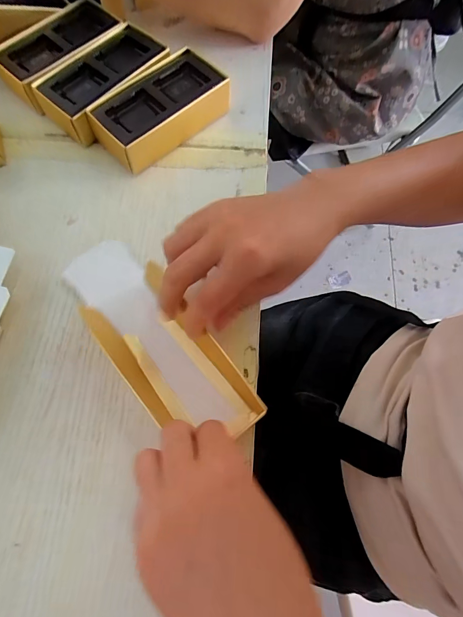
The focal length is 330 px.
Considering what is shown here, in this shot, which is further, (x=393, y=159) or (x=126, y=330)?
(x=393, y=159)

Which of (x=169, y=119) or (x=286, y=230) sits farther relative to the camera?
(x=169, y=119)

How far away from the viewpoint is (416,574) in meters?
0.30

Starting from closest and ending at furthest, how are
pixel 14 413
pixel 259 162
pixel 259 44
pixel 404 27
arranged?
pixel 14 413, pixel 259 162, pixel 259 44, pixel 404 27

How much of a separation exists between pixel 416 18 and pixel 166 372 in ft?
2.36

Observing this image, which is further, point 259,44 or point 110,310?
point 259,44

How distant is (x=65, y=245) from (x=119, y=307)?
0.244ft

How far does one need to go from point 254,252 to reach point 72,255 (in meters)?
0.16

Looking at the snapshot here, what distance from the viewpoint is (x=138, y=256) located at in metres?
0.27

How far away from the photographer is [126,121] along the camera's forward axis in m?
0.30

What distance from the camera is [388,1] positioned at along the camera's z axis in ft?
1.83

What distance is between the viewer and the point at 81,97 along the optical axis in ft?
1.01

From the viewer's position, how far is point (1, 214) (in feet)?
0.94

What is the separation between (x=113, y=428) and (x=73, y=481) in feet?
0.13

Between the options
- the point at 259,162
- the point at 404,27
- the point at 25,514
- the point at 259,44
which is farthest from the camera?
the point at 404,27

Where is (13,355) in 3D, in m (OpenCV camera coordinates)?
(-0.162, 0.036, 0.241)

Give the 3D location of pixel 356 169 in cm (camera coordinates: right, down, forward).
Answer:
(8.9, -9.8, 25.2)

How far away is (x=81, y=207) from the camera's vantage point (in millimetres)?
291

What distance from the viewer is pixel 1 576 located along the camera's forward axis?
0.614 ft

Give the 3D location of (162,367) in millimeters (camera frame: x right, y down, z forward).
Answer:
(-51, 45, 240)

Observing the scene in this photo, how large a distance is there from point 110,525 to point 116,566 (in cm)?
2.2

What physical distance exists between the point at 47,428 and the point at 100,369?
52 mm

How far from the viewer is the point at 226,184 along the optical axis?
305 mm
